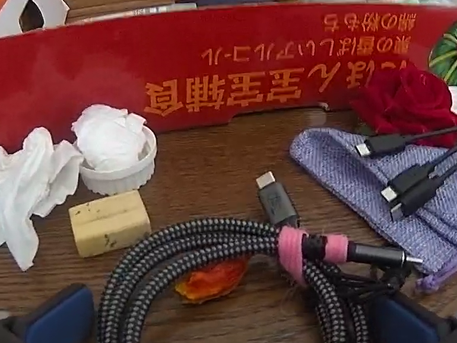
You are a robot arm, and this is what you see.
If the orange petal drifted to the left in the image and the wooden block located at (x=106, y=225) didn't move, would the two get closer horizontally?

Yes.

A hand sweeping in sideways from the left side of the frame would come level with which one first, the orange petal or the wooden block located at (x=106, y=225)?

The wooden block.

In which direction, right or left, would the red cardboard box located at (x=37, y=64) travel across the frame if it were taken away from the middle?

Left.

Cropping away the lower part of the picture bit by bit, which of the orange petal or the wooden block located at (x=106, y=225) is the last to remain?

The wooden block.

If the image were mirrored left to right before planning, on which side, left or right, would the red cardboard box located at (x=37, y=64) appear?

Right.

